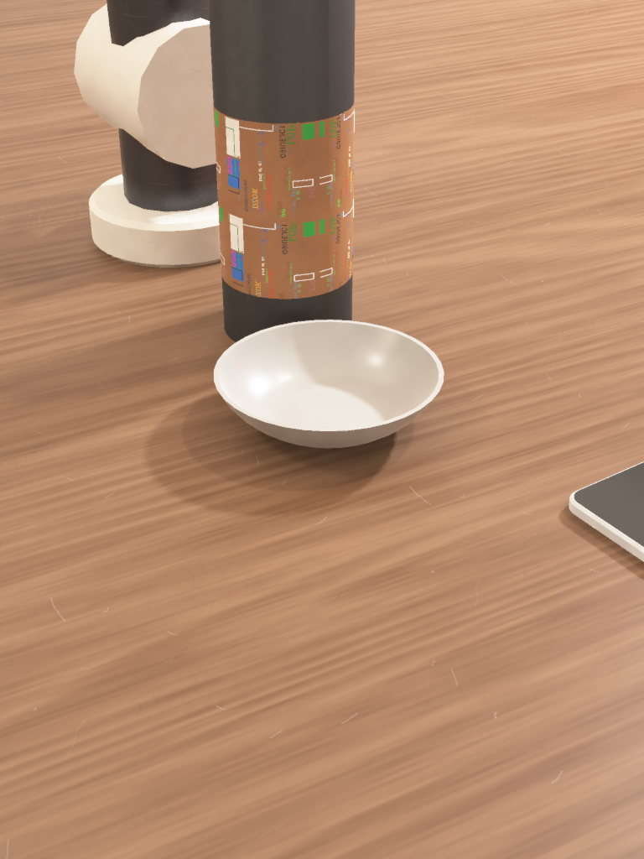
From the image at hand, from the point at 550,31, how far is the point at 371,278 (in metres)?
0.751

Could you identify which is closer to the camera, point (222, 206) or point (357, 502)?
point (357, 502)

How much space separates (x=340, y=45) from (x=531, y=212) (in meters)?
0.342

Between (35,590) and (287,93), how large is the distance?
325 mm

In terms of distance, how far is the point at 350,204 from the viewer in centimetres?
81.7

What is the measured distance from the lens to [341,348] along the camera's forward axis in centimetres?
80.8

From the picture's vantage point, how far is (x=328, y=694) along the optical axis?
22.30 inches

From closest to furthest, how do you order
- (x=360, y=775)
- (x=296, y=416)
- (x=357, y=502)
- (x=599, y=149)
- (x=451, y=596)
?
(x=360, y=775)
(x=451, y=596)
(x=357, y=502)
(x=296, y=416)
(x=599, y=149)

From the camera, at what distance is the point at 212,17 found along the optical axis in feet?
2.474

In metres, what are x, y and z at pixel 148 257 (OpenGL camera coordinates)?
(-0.130, 0.128, -0.953)

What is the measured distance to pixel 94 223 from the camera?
976mm

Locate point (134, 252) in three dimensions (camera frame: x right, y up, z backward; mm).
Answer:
(-140, 132, -954)

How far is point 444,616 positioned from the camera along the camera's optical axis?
2.007 feet

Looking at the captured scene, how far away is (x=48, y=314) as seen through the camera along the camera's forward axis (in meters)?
0.891

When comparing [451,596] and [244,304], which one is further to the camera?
[244,304]

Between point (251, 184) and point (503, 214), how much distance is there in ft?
1.073

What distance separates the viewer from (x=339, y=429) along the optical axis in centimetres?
69.7
